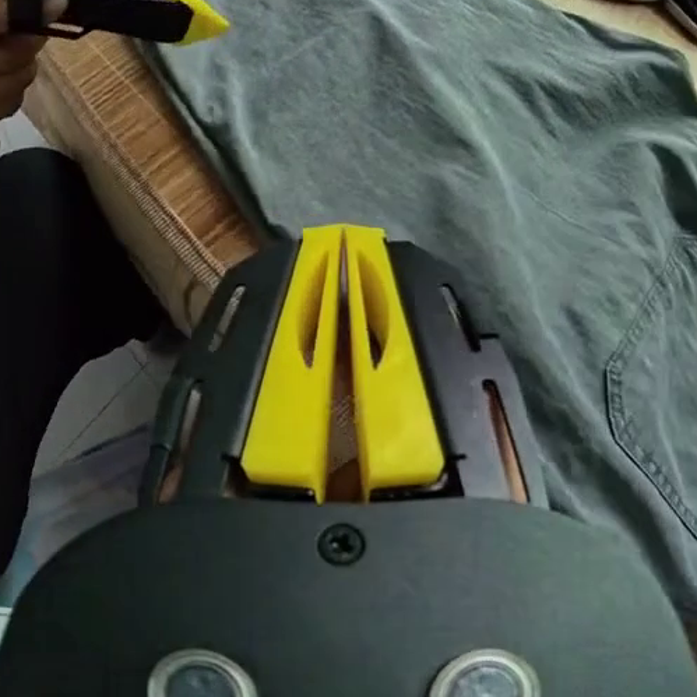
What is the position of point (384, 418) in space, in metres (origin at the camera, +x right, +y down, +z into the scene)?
(0.007, 0.013, 0.072)

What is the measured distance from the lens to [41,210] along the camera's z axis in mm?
248

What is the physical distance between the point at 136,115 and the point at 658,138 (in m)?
0.449

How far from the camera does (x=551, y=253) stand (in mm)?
235

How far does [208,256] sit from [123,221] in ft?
0.372

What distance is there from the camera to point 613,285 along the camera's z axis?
22.9cm

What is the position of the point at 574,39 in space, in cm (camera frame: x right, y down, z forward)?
(22.5, -28.1, 25.5)

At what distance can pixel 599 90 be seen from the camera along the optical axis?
24.6cm

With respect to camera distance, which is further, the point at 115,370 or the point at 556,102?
the point at 115,370

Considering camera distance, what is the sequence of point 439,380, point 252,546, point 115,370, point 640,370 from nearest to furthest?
point 252,546 < point 439,380 < point 640,370 < point 115,370

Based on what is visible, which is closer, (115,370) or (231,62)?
(231,62)

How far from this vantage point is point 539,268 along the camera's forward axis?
233mm

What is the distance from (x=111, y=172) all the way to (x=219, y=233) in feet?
0.381

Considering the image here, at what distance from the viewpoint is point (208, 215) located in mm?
238

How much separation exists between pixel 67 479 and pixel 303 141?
1.994 feet

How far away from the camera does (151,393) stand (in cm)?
89.6

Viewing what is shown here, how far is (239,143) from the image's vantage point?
23.1 cm

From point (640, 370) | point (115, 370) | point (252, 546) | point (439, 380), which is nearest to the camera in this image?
point (252, 546)

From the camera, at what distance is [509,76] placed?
0.830ft

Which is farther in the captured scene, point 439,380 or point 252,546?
point 439,380

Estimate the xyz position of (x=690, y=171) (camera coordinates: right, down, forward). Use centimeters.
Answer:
(29.8, -13.0, 23.1)

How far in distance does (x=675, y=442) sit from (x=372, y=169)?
0.938 ft

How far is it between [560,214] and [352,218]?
150mm
